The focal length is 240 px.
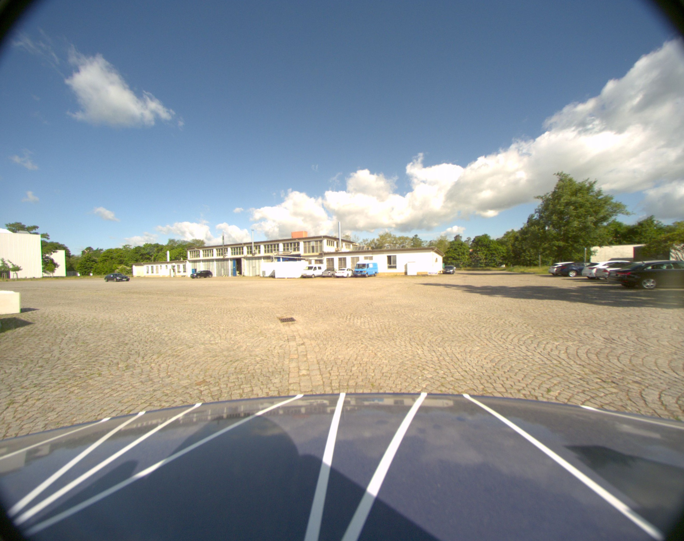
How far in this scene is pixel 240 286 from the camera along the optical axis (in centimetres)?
2330

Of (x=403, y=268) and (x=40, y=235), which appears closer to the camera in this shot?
(x=403, y=268)

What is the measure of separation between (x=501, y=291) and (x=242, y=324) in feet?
48.9

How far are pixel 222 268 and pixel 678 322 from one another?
206 ft

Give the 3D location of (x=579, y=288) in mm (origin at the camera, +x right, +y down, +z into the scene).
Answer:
(14014, 917, 14267)

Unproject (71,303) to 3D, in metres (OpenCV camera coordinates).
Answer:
(-15.50, 1.71, 13.72)

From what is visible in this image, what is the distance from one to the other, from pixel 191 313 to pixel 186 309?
3.78 feet

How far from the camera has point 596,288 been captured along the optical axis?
14030mm

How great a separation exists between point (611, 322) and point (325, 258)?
39.1 metres

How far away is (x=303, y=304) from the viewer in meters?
10.8

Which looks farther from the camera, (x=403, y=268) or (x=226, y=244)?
(x=226, y=244)

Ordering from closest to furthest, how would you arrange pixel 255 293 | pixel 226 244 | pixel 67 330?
pixel 67 330 < pixel 255 293 < pixel 226 244

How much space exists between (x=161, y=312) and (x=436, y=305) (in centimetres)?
1106

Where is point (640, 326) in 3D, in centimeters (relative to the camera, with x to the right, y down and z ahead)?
(698, 125, 564)

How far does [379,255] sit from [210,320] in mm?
33469

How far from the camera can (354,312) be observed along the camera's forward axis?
8.52 metres

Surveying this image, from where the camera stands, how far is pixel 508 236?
240 ft

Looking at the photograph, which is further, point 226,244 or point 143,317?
point 226,244

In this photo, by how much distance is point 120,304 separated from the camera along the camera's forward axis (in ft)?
41.6

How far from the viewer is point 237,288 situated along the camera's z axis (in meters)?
20.9

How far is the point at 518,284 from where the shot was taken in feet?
60.5

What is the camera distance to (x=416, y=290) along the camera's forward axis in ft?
52.0

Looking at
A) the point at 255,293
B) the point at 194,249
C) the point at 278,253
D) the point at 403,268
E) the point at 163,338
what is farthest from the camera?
the point at 194,249
